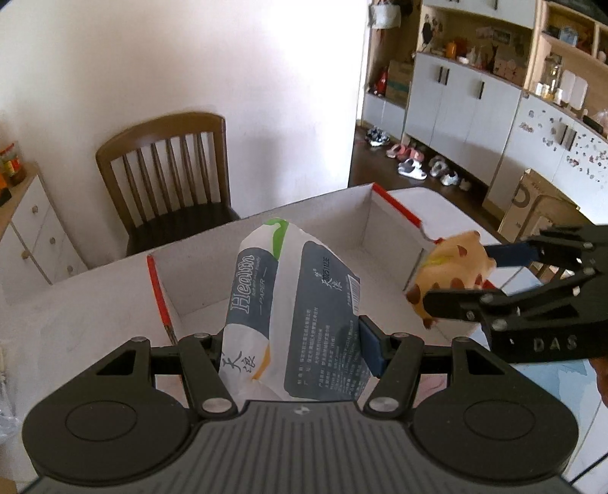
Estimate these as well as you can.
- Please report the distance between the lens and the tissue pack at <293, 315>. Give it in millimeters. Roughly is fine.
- Roughly 128 mm from the viewpoint.
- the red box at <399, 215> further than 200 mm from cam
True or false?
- true
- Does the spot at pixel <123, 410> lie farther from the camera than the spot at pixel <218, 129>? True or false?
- false
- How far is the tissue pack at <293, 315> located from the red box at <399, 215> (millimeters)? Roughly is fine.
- Estimated: 238 mm.
